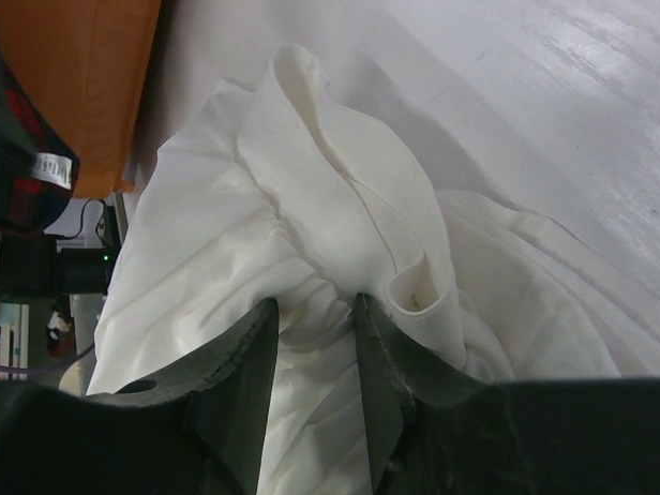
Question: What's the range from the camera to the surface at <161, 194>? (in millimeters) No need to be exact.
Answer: approx. 177 mm

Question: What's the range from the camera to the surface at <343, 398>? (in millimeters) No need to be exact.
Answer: approx. 143 mm

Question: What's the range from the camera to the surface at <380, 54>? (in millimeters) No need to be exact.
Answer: approx. 157 mm

